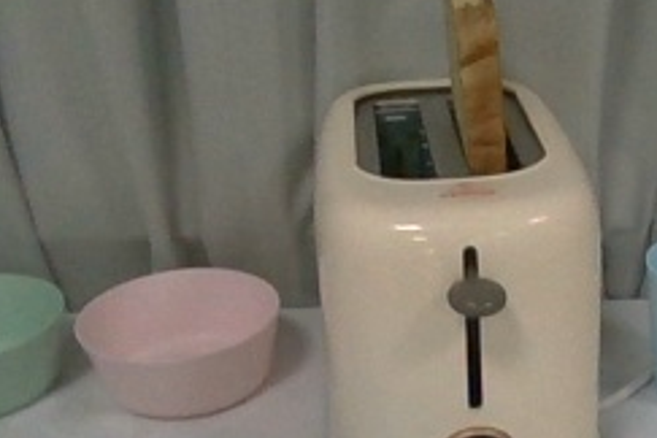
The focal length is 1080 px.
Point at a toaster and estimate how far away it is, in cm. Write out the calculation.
Position in the image: (460, 279)
Opposite edges: (320, 294), (598, 294)
Span in pixels = 598 - 320 = 278 px
Actual span: about 12.6 cm
Depth = focal length * actual span / span in pixels = 1080 * 12.6 / 278 = 48.9 cm
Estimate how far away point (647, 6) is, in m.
0.604
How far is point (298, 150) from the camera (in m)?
0.645
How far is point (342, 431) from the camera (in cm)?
51.8
